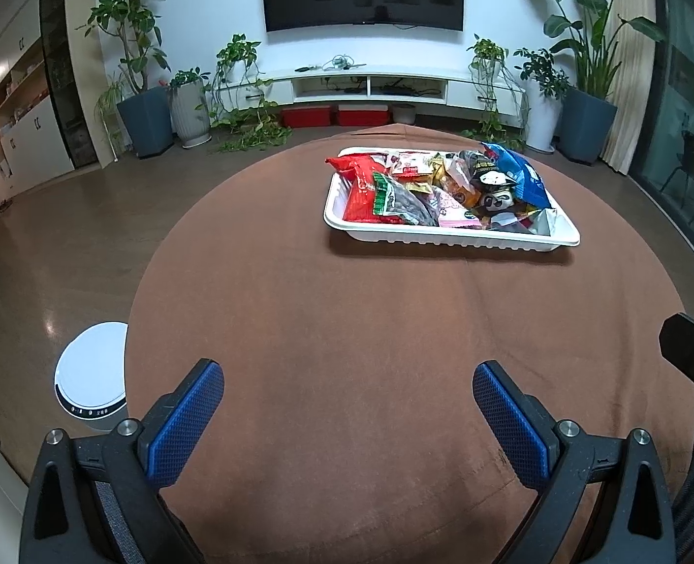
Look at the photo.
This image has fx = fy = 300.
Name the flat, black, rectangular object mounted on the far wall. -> A television
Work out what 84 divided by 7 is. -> 84 divided by 7 is 12.
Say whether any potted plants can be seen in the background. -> Yes, several.
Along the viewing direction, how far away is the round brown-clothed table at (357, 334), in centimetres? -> 22.9 centimetres
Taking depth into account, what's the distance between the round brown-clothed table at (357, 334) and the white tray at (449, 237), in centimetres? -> 13.3 centimetres
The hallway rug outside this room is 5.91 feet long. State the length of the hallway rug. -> 5.91 feet
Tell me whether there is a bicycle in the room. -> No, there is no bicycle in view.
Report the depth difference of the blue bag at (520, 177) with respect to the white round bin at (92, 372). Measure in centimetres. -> -10.1 centimetres
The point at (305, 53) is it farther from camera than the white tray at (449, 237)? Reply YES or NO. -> YES
